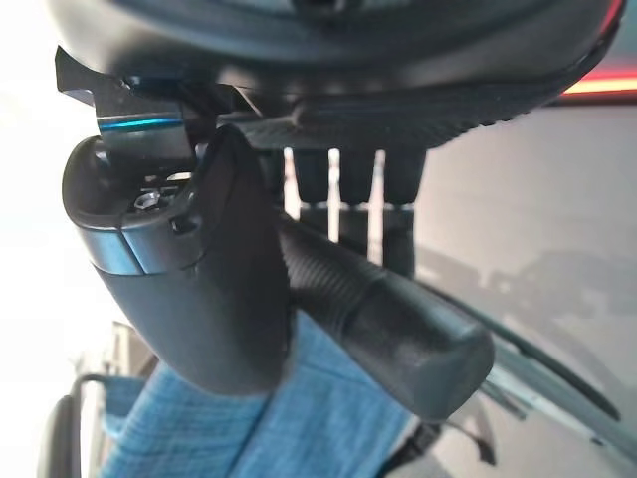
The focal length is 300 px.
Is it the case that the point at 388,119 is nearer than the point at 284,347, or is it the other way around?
the point at 388,119

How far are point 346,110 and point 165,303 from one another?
5.4 centimetres

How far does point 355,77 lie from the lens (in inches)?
2.06

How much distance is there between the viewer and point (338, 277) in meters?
0.090

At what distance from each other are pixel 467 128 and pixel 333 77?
3.6 centimetres

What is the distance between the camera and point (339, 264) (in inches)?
3.66

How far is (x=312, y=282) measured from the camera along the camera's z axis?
0.304 ft

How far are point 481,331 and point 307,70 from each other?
0.223ft

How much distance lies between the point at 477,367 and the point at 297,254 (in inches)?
2.30

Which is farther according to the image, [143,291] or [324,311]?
[324,311]

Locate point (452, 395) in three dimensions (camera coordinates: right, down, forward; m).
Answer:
(0.032, 0.035, 0.072)

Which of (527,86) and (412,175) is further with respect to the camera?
(412,175)

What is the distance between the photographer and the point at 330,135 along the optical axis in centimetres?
7.0

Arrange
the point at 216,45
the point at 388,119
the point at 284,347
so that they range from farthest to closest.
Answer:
1. the point at 284,347
2. the point at 388,119
3. the point at 216,45

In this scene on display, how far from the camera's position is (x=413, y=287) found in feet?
0.272

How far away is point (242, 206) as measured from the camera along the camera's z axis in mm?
62

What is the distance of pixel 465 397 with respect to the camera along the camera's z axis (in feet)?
0.247

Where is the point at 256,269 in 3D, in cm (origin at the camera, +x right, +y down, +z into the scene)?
(-1.4, 0.5, 6.9)

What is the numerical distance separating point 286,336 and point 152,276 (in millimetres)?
43

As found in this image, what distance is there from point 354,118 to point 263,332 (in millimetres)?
56

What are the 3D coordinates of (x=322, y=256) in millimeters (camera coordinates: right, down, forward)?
(2, 2, 96)

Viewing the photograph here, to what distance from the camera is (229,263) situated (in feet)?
0.203

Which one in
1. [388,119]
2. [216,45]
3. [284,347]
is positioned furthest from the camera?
[284,347]
